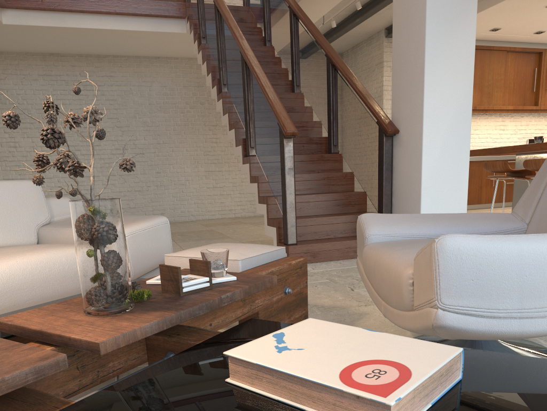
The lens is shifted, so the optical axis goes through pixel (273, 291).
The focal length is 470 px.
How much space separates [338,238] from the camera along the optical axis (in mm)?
4086

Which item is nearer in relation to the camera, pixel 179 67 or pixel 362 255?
pixel 362 255

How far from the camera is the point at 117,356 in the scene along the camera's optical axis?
118 cm

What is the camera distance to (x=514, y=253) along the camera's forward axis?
1167mm

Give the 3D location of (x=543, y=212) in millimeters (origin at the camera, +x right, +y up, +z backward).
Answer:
(1038, 308, -1790)

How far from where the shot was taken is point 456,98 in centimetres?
359

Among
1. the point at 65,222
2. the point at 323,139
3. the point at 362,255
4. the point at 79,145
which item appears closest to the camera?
the point at 362,255

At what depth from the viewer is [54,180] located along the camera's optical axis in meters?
8.04

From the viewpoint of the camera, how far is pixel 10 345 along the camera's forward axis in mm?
947

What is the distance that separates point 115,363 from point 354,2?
6979 millimetres

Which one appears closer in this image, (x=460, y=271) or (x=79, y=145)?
(x=460, y=271)

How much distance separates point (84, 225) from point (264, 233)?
523 centimetres

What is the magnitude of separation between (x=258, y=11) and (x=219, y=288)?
21.5 feet

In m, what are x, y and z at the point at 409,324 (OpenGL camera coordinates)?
(0.41, -0.09, -1.40)

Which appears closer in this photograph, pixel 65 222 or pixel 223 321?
pixel 223 321

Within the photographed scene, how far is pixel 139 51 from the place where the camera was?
7.74 meters

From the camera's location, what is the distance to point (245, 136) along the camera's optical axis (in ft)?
16.3

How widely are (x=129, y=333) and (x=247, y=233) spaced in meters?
5.34

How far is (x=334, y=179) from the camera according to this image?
15.0 ft

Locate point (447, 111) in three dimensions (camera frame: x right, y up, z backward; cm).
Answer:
(134, 139, -358)

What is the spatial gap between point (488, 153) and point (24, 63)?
283 inches

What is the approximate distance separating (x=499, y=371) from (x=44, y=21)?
758cm

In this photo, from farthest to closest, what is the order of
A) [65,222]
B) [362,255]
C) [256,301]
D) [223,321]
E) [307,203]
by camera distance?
[307,203] → [65,222] → [362,255] → [256,301] → [223,321]
